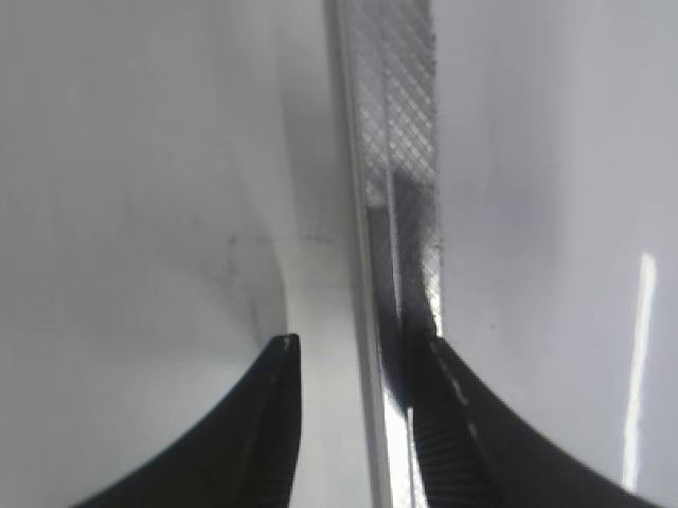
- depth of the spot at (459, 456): 7.8 centimetres
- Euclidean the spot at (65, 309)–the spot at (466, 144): 9.1 centimetres
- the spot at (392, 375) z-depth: 11.8 centimetres
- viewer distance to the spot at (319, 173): 10.7 centimetres
